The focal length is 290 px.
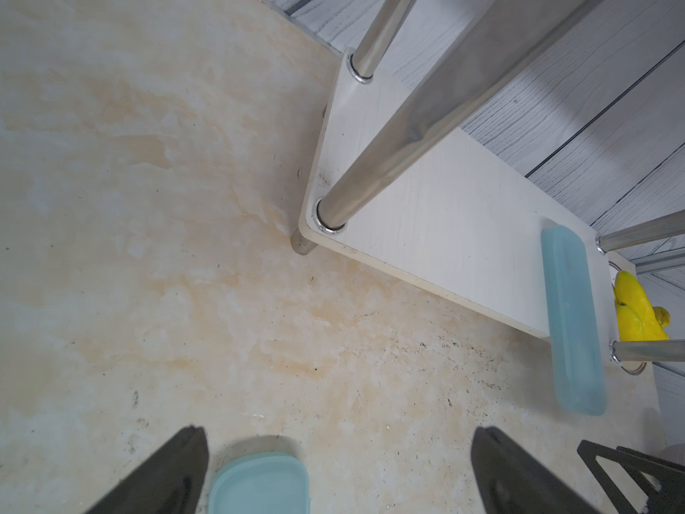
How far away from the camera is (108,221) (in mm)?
209

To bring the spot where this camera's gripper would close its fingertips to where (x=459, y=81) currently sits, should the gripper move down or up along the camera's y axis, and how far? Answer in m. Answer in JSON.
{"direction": "up", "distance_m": 0.121}

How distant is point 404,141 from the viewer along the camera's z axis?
14.8 cm

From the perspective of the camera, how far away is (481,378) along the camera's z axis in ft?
1.183

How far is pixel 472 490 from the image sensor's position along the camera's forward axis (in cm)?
30.8

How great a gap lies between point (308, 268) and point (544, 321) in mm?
283

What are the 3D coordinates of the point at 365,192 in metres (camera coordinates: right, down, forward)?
(0.015, -0.037, 0.184)

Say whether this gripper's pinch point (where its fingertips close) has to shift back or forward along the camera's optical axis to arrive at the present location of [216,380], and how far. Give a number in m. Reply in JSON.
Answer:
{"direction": "forward", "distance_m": 0.124}

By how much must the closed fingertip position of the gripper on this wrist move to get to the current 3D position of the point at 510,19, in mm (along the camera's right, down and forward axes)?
(60, -130, 11)

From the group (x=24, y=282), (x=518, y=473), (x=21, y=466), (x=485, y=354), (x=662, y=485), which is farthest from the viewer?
(x=485, y=354)

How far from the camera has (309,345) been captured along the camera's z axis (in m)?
0.261

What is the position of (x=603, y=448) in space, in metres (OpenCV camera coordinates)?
(0.244, 0.167, 0.269)

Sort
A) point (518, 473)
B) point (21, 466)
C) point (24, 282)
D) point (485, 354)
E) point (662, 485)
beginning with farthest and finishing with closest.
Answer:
point (485, 354) > point (662, 485) > point (24, 282) > point (21, 466) > point (518, 473)

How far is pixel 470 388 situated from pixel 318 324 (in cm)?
21.1

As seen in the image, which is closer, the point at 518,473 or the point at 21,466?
the point at 518,473

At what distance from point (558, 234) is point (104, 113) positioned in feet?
1.614

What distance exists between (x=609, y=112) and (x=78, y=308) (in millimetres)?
639

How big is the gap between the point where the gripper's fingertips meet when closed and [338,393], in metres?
0.182

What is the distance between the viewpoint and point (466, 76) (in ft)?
0.388

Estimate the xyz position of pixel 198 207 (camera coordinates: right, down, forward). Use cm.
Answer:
(-12.4, -3.9, 24.4)

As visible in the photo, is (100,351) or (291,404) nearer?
(100,351)

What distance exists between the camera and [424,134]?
0.140 meters

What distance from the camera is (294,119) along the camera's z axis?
31.7 cm

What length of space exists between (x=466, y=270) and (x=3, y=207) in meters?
0.369

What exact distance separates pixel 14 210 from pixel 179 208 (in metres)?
0.097

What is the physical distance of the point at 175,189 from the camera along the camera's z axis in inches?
9.37

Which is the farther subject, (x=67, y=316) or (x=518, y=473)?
(x=67, y=316)
